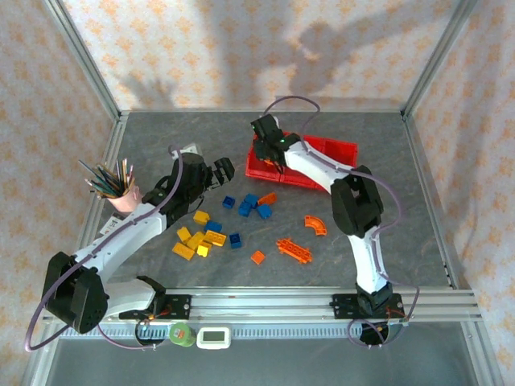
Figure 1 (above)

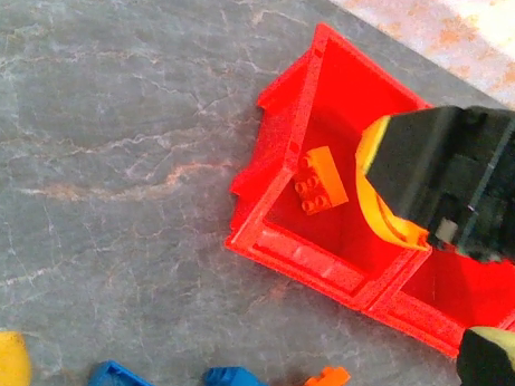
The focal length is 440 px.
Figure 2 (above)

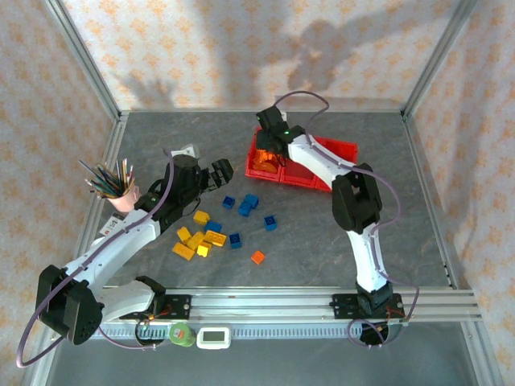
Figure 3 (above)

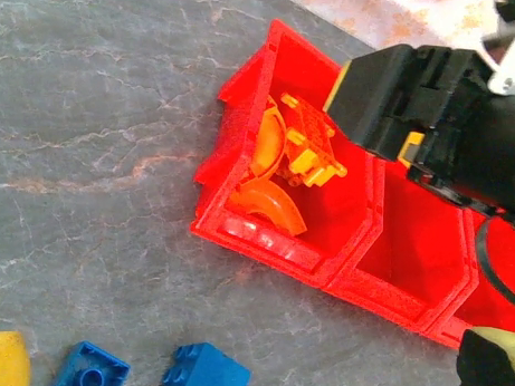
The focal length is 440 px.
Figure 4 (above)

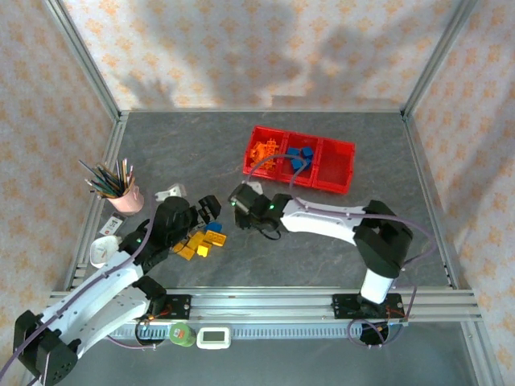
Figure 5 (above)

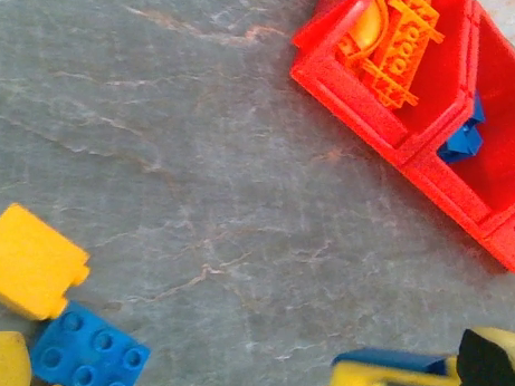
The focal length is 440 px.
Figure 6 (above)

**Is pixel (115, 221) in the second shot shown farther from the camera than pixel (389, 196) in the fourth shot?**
No

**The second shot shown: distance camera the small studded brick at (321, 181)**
0.343 meters

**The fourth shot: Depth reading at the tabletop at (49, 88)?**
0.302 meters

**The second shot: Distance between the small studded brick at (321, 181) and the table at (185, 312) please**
0.143 meters

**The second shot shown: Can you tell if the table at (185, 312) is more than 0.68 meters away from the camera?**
No

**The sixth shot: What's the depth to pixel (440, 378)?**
0.167 meters

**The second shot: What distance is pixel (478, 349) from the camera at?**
0.087 meters

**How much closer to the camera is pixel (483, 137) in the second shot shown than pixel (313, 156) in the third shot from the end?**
0.138 meters

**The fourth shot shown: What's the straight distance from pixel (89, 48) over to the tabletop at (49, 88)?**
0.053 meters

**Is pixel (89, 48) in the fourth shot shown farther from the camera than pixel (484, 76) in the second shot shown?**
No

